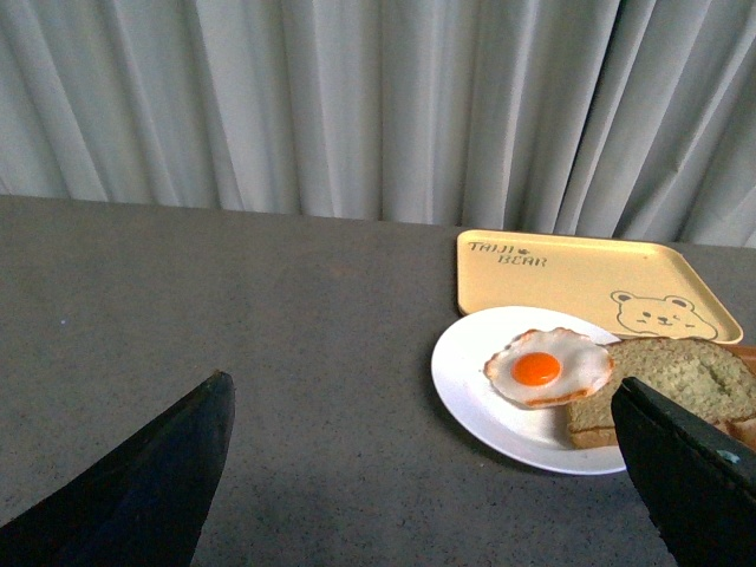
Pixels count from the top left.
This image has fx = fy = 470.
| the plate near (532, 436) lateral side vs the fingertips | Right |
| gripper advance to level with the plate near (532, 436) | 7.7 inches |
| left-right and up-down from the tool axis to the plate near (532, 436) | Right 4.7 inches; down 9.0 inches |
